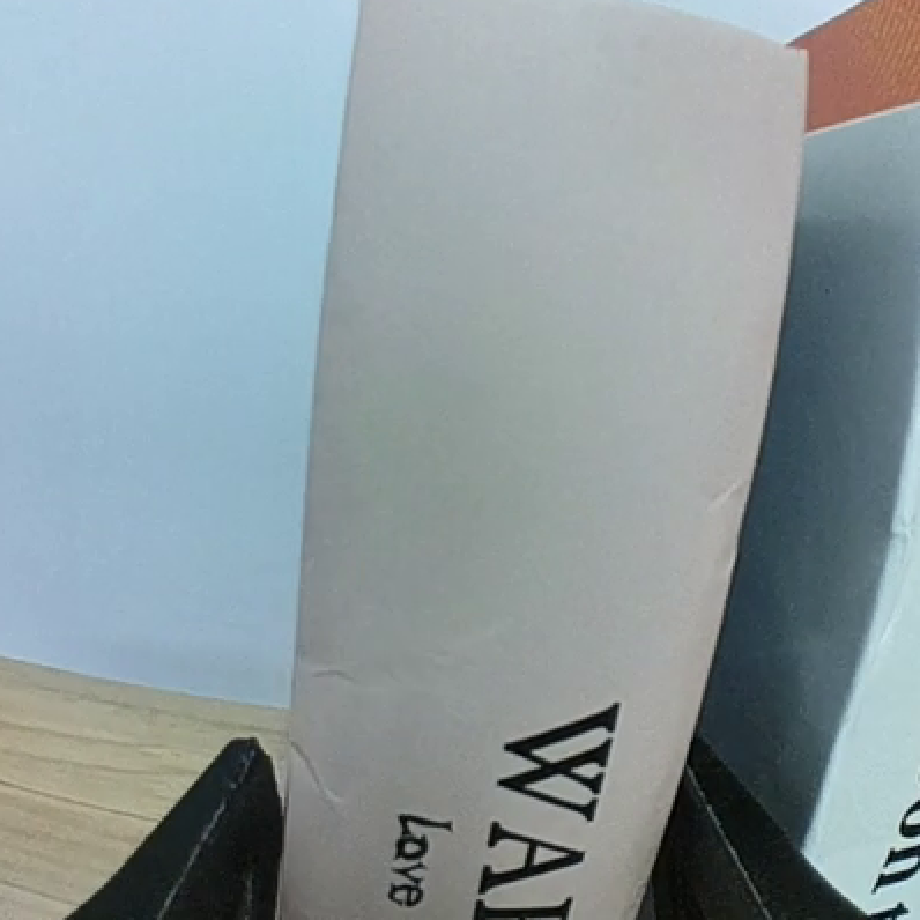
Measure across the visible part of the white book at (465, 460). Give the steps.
Physical size: about 3.8 cm
Endpoints: (313, 442), (744, 495)
Size in pixels = sqrt((744 - 313)^2 + (495 - 442)^2) = 434 px
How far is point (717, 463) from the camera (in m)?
0.066
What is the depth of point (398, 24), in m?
0.062
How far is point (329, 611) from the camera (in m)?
0.067
